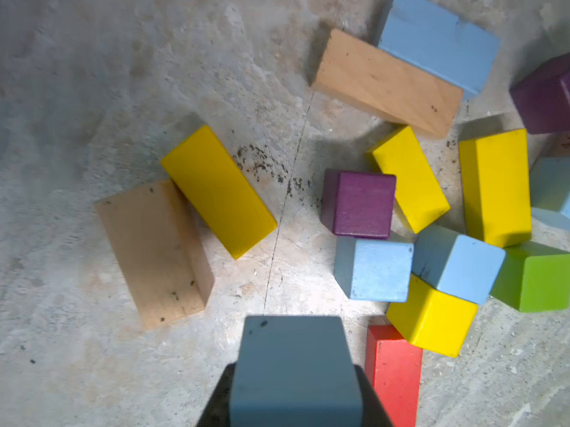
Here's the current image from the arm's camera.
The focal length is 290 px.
Is the red board at <394, 358> neither right of the centre nor in the exact middle of the photo?

no

Would cropping away the left half of this picture keep the part of the red board at <394, 358> in view?

yes

